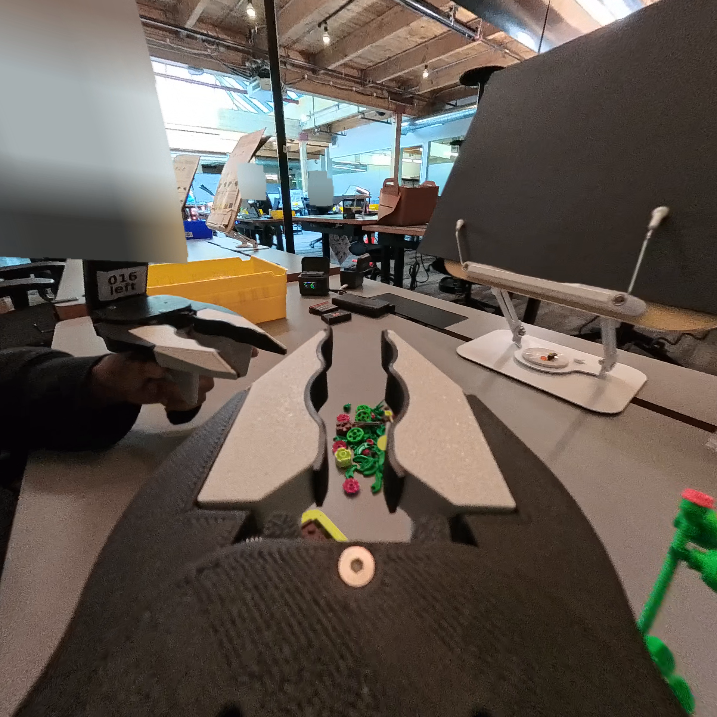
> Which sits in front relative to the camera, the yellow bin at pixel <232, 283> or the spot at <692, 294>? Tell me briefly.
The spot at <692, 294> is closest.
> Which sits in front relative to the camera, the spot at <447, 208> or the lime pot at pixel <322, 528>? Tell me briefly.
The lime pot at pixel <322, 528> is closest.
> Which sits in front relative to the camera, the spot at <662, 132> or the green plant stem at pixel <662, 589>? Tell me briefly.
The green plant stem at pixel <662, 589> is closest.
